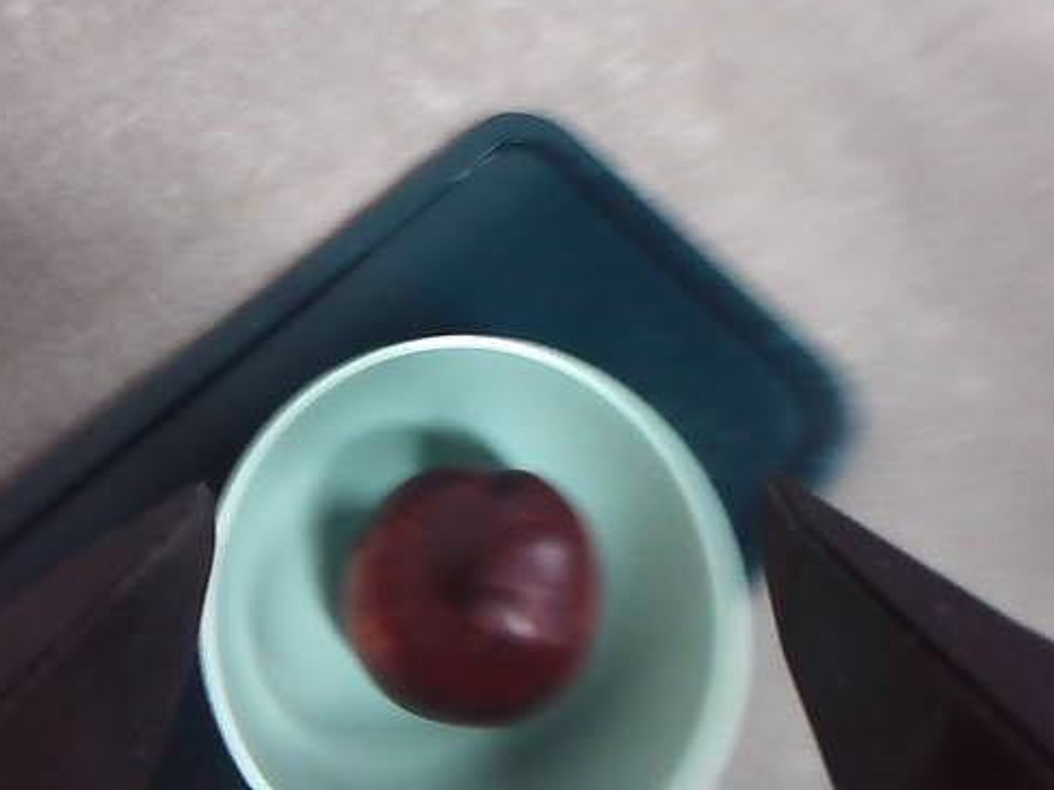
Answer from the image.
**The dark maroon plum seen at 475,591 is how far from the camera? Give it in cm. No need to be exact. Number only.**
23

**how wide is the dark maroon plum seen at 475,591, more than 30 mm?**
Yes.

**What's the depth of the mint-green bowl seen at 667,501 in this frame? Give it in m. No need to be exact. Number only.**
0.25

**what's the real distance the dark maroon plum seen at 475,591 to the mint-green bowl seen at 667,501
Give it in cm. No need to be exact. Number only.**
6

